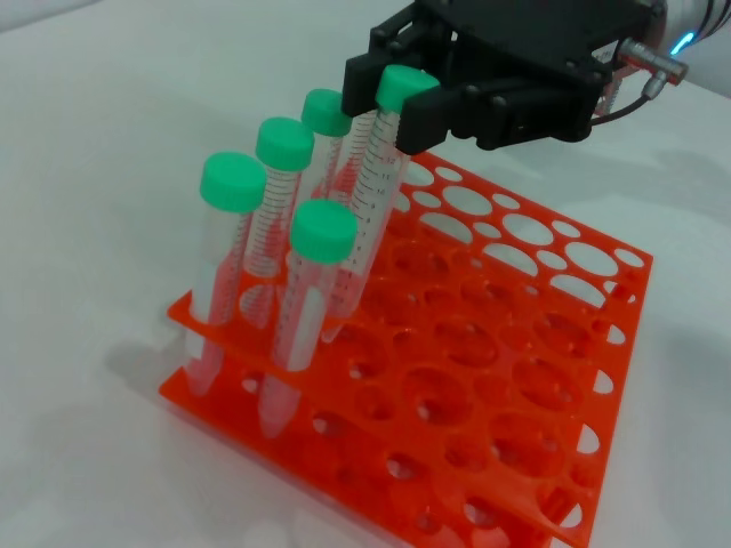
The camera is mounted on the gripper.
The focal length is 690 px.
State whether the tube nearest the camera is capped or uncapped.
The nearest tube is capped.
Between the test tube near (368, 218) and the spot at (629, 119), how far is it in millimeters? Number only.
508
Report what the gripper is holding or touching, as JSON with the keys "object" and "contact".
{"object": "capped clear plastic tube", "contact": true}
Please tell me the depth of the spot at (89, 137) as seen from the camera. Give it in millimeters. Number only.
414
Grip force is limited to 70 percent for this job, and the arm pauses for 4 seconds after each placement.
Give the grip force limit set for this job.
70 percent
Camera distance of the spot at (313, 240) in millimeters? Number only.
207
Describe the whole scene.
A black robot gripper is at a clear plastic tube with a green cap, above a red rack on a white surface. Several more green-capped tubes stand along the left side of the rack. Most of the rack's round holes are empty.
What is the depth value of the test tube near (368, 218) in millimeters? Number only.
258
